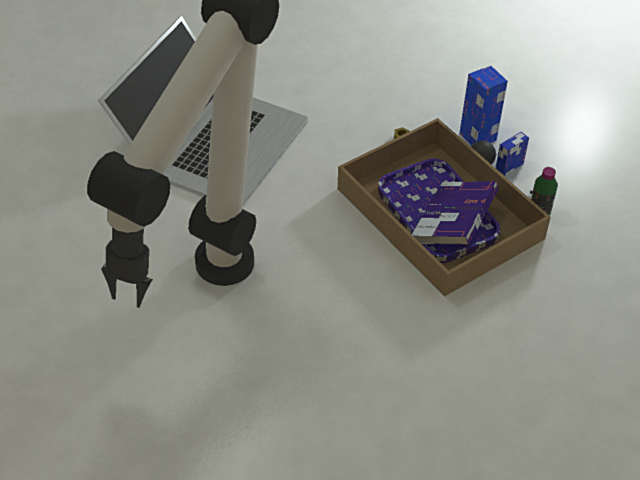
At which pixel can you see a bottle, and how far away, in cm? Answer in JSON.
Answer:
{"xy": [545, 190], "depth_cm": 258.0}

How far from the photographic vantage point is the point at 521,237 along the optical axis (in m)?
2.52

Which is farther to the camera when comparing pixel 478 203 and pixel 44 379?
pixel 478 203

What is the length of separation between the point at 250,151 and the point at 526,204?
2.218 feet

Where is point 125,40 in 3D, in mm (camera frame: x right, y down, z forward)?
(-524, -537, 3056)

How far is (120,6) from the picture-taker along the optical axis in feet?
10.35

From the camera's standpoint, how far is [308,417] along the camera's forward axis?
2268 millimetres

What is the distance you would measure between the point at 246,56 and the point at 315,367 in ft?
2.16

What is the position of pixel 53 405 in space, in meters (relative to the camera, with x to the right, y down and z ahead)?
(-0.534, 0.332, 2.274)

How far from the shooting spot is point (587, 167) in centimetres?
276.5

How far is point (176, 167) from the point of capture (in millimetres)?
2718

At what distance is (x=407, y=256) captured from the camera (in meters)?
2.55

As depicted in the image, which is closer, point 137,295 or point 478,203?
point 137,295

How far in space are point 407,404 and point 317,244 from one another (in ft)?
1.53

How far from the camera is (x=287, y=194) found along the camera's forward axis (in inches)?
105.59

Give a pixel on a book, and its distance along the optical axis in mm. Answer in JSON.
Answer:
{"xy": [455, 213], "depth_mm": 2562}

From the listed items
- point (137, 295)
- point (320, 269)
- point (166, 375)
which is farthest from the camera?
point (320, 269)

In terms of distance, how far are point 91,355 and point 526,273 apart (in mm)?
967

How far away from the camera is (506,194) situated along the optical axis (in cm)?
264.3
